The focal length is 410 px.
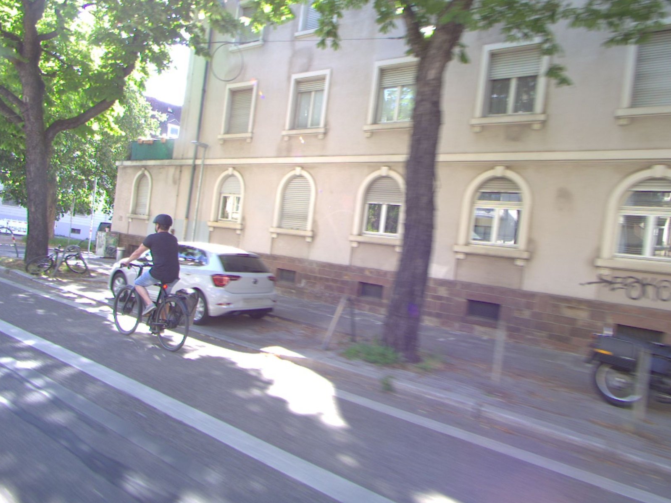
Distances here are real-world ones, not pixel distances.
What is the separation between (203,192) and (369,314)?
8.12 metres

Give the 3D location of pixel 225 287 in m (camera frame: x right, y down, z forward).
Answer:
(-1.99, 0.63, 7.67)

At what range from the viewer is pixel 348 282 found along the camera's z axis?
456 inches

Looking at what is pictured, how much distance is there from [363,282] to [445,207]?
295 cm

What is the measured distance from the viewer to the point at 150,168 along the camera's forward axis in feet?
57.6

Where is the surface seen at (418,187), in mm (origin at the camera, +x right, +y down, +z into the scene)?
(1202, -887, 5983)

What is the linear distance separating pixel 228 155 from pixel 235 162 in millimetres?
581

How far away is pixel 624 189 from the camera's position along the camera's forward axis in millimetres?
8055

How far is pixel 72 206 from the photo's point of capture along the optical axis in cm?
2695

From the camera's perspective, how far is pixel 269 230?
13531 millimetres

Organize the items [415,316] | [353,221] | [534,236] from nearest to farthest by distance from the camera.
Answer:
[415,316] → [534,236] → [353,221]

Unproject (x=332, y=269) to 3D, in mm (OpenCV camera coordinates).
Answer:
(-90, 506, 11951)

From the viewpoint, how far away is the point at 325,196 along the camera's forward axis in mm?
12359

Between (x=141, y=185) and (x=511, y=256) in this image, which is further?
(x=141, y=185)

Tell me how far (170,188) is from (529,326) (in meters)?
13.8

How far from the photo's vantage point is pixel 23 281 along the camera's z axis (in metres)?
10.9

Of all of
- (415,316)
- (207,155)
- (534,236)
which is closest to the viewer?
(415,316)

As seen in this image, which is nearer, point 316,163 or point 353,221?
point 353,221

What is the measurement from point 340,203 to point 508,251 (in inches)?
192

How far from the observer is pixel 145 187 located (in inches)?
705

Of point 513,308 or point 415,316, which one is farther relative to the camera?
point 513,308

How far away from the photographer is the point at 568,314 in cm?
843

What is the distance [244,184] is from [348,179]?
419 centimetres
